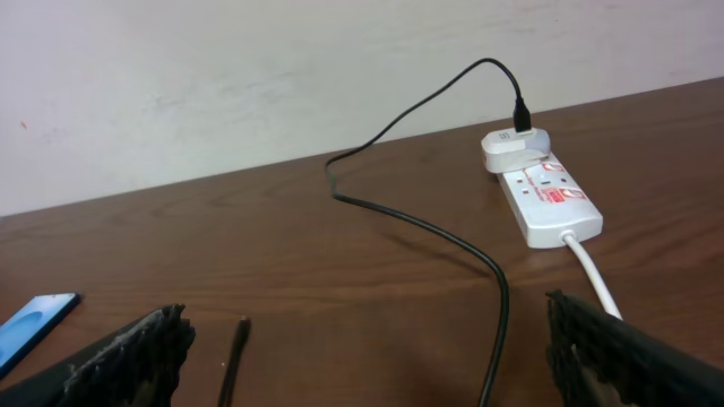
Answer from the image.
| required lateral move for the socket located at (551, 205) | Right |
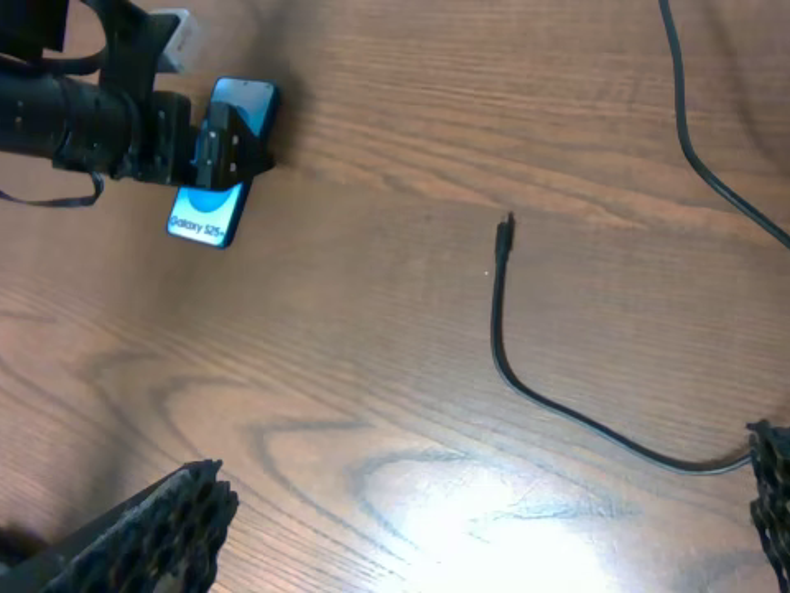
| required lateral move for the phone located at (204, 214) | Left |
